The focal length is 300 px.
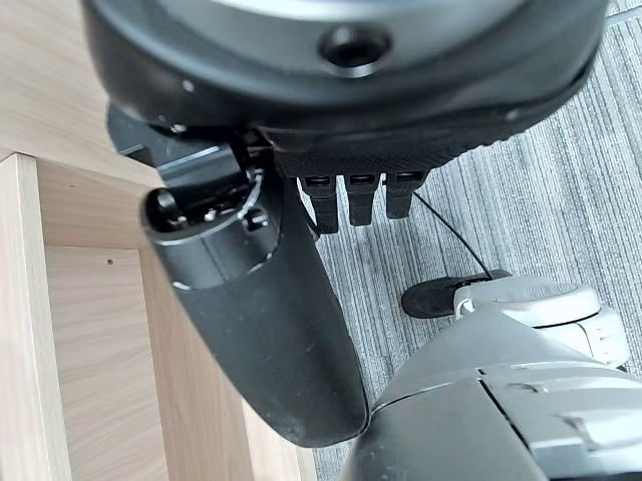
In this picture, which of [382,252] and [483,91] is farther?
[382,252]

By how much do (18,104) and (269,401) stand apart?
30.5 centimetres

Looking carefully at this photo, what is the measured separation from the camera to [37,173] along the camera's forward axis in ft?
0.96

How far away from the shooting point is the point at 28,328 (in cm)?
27.1

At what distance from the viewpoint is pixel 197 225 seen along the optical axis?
60mm

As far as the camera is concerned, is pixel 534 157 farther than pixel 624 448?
Yes

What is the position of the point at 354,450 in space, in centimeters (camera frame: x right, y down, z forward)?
(1.1, 6.5, 9.9)

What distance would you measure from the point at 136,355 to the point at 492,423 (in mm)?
746

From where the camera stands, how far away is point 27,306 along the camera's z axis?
0.889ft

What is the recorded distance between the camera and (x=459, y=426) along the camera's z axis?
9.1 centimetres

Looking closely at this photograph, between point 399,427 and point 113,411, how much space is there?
2.305ft

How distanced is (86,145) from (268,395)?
0.33 meters

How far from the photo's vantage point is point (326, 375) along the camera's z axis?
0.08m

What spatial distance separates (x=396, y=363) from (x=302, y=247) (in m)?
0.60

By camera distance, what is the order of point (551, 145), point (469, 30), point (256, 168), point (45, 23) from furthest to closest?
point (551, 145)
point (45, 23)
point (256, 168)
point (469, 30)

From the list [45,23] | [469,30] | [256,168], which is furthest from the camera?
[45,23]

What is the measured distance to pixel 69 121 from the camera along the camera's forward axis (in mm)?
262

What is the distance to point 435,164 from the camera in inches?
2.85

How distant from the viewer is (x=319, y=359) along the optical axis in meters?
0.08

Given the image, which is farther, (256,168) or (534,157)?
(534,157)

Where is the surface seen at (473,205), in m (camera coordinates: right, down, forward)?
(0.285, -0.084, 0.560)

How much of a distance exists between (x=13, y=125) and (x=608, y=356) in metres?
0.52

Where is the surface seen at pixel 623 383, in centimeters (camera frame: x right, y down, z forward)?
(9.8, 4.2, 9.6)
